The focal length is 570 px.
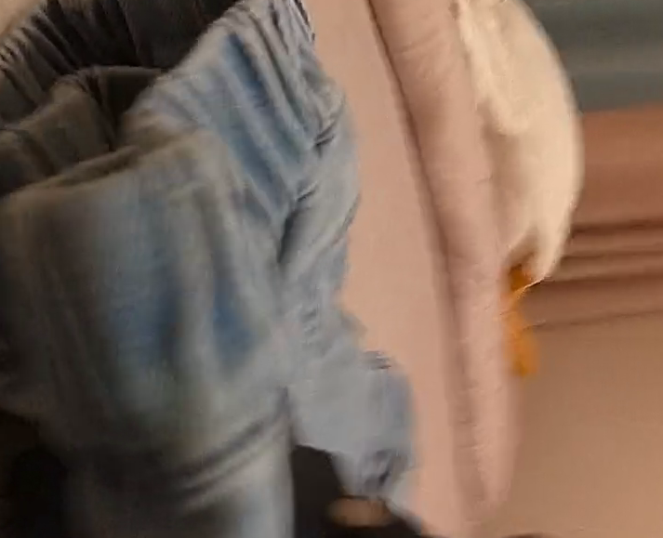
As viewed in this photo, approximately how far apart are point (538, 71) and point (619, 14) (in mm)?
576

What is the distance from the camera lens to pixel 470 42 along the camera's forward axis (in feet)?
2.124

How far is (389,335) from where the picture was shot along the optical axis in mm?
459

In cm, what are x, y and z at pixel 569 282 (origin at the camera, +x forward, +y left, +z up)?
(173.7, -78.5, -4.6)

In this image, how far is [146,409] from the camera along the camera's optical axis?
0.268ft

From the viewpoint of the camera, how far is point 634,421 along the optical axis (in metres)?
1.461

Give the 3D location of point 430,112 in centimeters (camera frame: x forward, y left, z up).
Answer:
(56.5, -10.6, 15.6)

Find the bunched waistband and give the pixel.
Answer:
(165, 212)

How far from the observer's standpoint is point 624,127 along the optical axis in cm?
133.0

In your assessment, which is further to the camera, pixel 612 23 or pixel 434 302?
pixel 612 23

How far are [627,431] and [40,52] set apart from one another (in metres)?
1.717

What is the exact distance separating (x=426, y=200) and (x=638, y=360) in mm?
1355

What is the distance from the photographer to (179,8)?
0.125m

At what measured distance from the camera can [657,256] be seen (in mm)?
1575

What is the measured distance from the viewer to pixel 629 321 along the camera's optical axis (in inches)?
67.51

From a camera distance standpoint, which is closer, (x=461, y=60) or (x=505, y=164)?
(x=461, y=60)

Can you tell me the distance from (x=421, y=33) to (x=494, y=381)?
560 mm

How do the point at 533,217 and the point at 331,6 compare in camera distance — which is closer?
the point at 331,6
